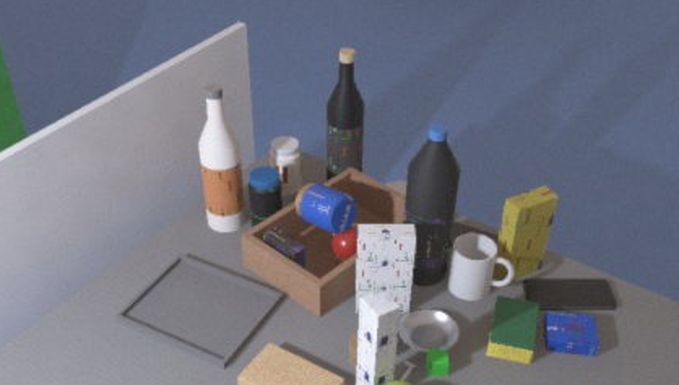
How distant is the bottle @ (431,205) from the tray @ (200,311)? Taking depth into account, the tray @ (200,311) and the bottle @ (431,205) are 0.44 m apart.
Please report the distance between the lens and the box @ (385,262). The estimated depth of the box @ (385,262) from the camera is 1.30 m.
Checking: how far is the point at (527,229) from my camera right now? From where the picture was taken, the point at (527,229) is about 1.38 m away.
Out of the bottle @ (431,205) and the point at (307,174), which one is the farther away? Of the bottle @ (431,205) and the point at (307,174), the one farther from the camera is the point at (307,174).
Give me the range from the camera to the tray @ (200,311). The tray @ (200,311) is at a depth of 1.36 m.
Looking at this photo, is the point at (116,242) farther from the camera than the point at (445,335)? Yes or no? Yes.
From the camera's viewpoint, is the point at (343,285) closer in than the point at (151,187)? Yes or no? Yes.
